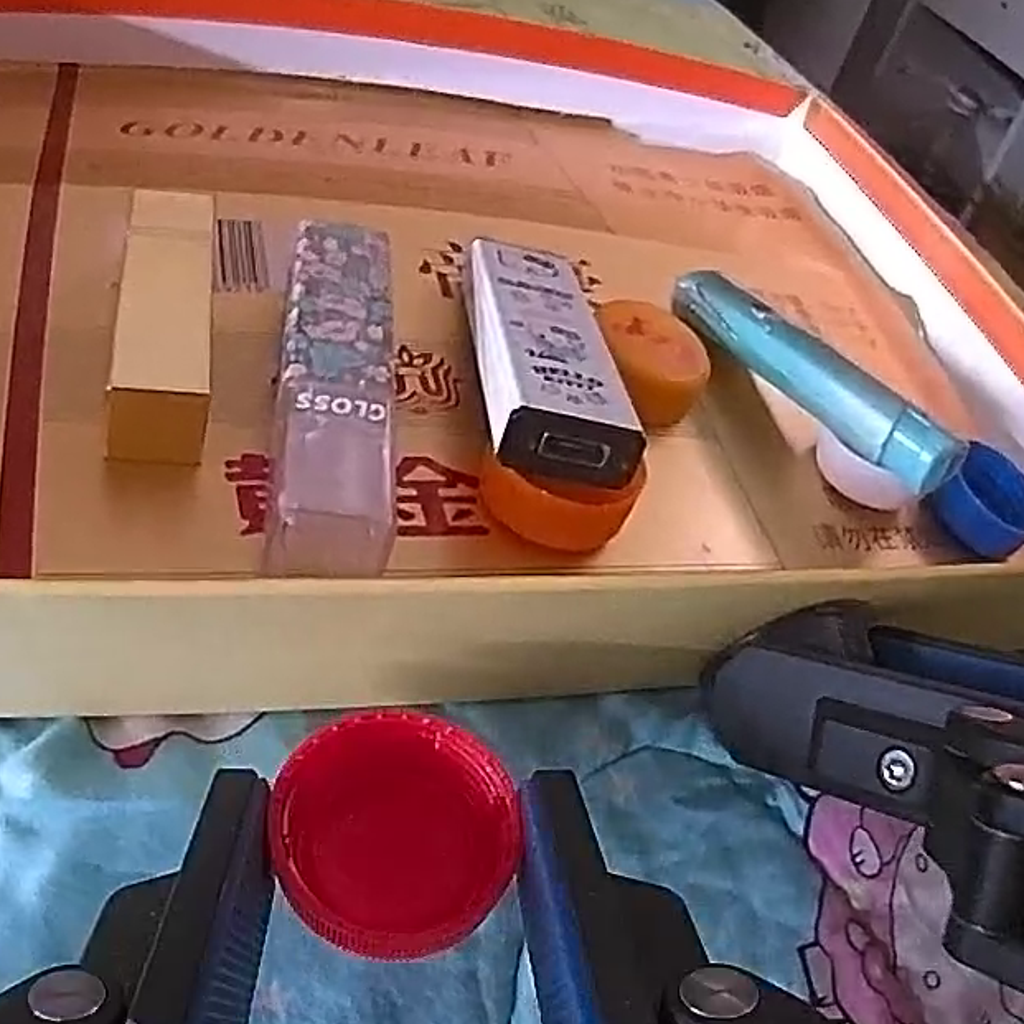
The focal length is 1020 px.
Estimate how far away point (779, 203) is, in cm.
31.8
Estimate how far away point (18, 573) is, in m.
0.16
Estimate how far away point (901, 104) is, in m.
1.49
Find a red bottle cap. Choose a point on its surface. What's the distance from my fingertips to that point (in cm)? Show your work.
Where the fingertips would meet: pixel (400, 800), depth: about 13.1 cm
Red bottle cap: pixel (398, 817), depth: about 12.0 cm
Ahead = object depth - fingertip depth = 12.0 - 13.1 = -1.1 cm
Right of the fingertips: about 0.0 cm
Down from the fingertips: about -0.1 cm
Straight-line distance = sqrt(ahead^2 + right^2 + down^2) = sqrt((-1.1)^2 + 0.0^2 + (-0.1)^2) = 1.1 cm
